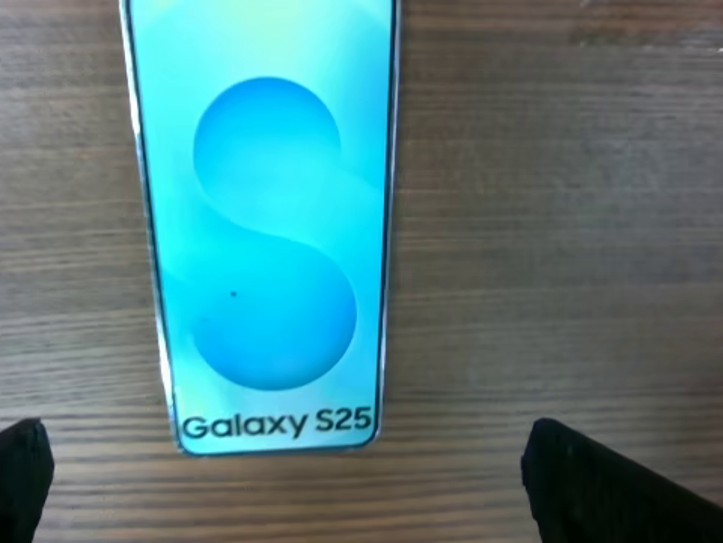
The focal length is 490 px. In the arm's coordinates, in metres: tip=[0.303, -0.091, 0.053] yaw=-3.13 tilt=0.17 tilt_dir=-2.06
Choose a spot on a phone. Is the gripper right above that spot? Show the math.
Phone: at (265, 74)
Where the gripper would land: (273, 320)
Offset right in the picture ≈ -0.002 m
Offset up in the picture ≈ 0.072 m
Picture right, in the arm's axes = (cos(yaw), sin(yaw)) = (cos(-3.13), sin(-3.13)) = (-1.000, -0.012)
Picture up, in the arm's axes = (-sin(yaw), cos(yaw)) = (0.012, -1.000)
Move = offset right × picture right + offset up × picture up = -0.002 × (-1.000, -0.012) + 0.072 × (0.012, -1.000) = (0.003, -0.072) m
Target = tip + move = (0.303, -0.091) + (0.003, -0.072) = (0.306, -0.163) m
Length of the move = √(0.003² + (-0.072)²) = 0.072 m
Lined up (within 0.02 m)? 0.072 ≥ 0.02, so no
